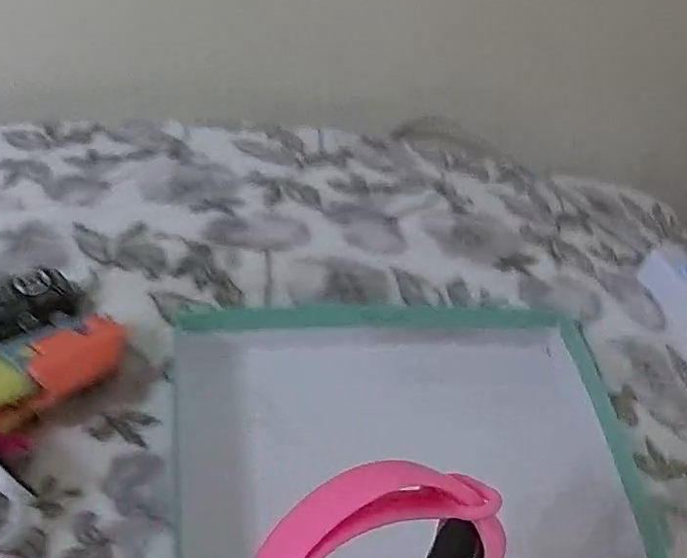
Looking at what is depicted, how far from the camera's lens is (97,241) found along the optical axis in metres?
0.370

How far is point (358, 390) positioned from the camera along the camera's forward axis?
12.40 inches

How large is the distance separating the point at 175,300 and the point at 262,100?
25.6cm

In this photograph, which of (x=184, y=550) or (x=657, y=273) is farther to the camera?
(x=657, y=273)

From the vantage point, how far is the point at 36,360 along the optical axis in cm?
25.5

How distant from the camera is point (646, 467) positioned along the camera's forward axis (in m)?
0.315

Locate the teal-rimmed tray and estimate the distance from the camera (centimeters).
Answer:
(638, 496), 26.8 centimeters

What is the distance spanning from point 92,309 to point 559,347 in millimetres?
283

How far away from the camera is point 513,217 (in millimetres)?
470

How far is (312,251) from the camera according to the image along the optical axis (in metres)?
0.392

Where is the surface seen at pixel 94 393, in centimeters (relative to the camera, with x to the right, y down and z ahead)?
(-13.1, 5.7, 29.2)

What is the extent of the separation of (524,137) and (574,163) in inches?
2.39

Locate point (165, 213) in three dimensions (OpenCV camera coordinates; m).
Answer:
(-0.121, -0.049, 0.405)

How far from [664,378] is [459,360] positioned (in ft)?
0.529

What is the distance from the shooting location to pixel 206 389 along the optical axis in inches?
11.81

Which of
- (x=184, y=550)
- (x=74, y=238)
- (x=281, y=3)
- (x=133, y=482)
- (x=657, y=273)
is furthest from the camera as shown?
(x=281, y=3)

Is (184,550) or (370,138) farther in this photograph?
(370,138)

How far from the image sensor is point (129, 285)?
0.352 meters
